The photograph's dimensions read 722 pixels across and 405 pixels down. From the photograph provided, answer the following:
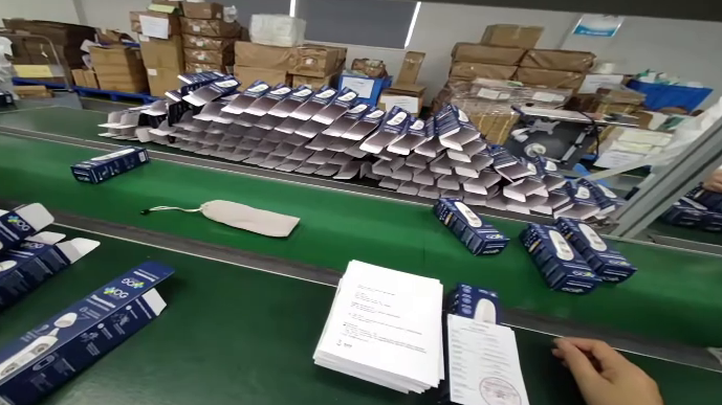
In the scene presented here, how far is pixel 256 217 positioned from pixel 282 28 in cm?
326.9

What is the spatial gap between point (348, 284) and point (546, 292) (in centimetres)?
36.0

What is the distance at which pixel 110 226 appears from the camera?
0.480 meters

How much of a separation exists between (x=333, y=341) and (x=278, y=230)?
30.3 centimetres

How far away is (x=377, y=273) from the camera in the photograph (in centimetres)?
38.6

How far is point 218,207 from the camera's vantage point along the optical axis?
55.9 cm

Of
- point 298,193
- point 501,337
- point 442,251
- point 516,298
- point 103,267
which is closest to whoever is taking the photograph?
point 501,337

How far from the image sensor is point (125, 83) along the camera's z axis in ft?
12.119

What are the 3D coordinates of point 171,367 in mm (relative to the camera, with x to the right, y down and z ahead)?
(-198, 229, 313)

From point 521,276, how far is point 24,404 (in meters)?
0.651

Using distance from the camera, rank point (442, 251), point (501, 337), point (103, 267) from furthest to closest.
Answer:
point (442, 251), point (103, 267), point (501, 337)

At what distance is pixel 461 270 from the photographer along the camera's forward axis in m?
0.573

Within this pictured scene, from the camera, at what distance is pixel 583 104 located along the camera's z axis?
12.766ft

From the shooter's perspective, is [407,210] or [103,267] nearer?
[103,267]

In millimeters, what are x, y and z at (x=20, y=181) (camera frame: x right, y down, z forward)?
(-700, -59, 580)

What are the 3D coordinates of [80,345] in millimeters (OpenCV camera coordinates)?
(-276, 188, 282)

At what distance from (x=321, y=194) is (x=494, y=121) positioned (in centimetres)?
318.9

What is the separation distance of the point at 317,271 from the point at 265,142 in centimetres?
52.2

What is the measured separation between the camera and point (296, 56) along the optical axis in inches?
117.22

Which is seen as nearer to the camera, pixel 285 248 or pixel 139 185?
pixel 285 248

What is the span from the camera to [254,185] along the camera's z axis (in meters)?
0.723

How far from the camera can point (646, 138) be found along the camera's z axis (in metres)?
3.821

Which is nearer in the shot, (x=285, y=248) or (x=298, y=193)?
(x=285, y=248)
